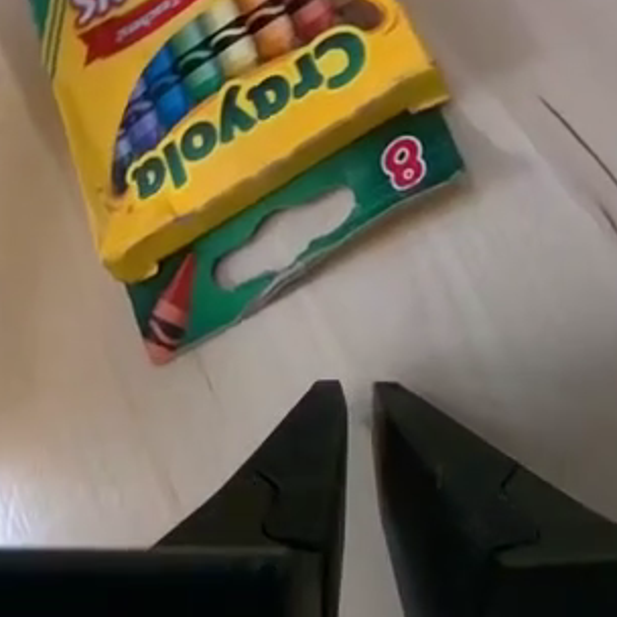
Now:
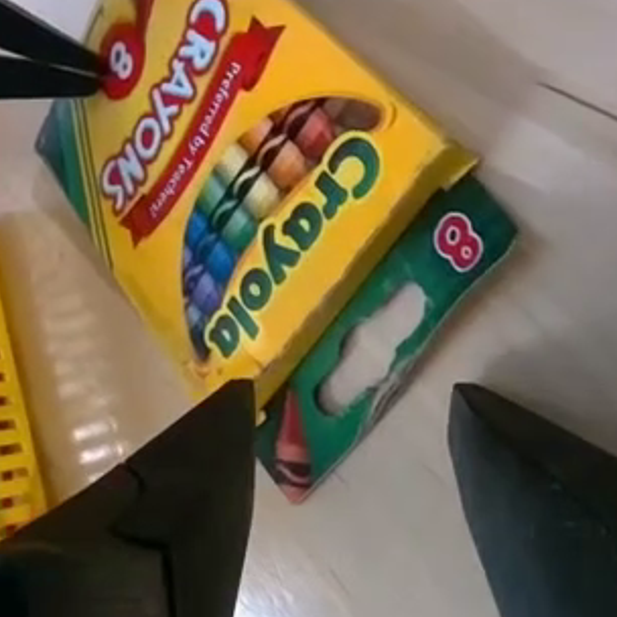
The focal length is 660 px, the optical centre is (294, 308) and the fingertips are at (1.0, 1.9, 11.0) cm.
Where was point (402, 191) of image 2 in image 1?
[375, 94]
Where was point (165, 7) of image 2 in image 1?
out of view
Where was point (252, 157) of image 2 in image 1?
[243, 17]
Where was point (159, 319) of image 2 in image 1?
[85, 142]
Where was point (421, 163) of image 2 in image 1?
[402, 74]
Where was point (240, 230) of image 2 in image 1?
[204, 81]
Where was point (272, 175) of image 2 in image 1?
[257, 40]
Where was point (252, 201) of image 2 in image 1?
[227, 58]
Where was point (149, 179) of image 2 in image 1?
[127, 3]
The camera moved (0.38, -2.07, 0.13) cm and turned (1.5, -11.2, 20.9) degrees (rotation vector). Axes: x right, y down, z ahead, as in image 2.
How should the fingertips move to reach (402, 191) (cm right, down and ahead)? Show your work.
Same point in image 1: (375, 94)
Lens distortion: small
Without the rotation = (375, 94) rotated by (-1.5, 11.2, -20.9) degrees = (424, 67)
Parallax in y = 67 - 191 = -124 px
Pixels from centre = 67 - 308 = -241 px
Depth = (focal length * move down - pixels from centre * move ahead) / parallax = (660 * (-2.07) - (-241) * 0.13) / (-124) = (-1366.2 - (-31.33)) / (-124) = -1334.87 / (-124) = 10.8 cm
Right of the camera = (x - centre x) * depth / focal length = (402 - 294) * 10.8 / 660 = 1.8 cm
Down from the camera = (y - centre y) * depth / focal length = (191 - 308) * 10.8 / 660 = -1.9 cm
Offset = (right, down, depth) - fingertips = (1.8, -1.9, 10.8) - (1.0, 1.9, 11.0) = (0.8, -3.8, -0.2) cm
Between the fingers? no
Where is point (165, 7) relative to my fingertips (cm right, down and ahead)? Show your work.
Same point in image 1: out of view, so can't triangulate
Depth by eye ~ 14.2 cm
Right of the camera = (x - centre x) * depth / focal length = (165 - 294) * 14.2 / 660 = -2.8 cm
Down from the camera = (y - centre y) * depth / focal length = (7 - 308) * 14.2 / 660 = -6.5 cm
Offset = (right, down, depth) - fingertips = (-2.8, -6.5, 14.2) - (1.0, 1.9, 11.0) = (-3.8, -8.4, 3.2) cm
Between the fingers? no
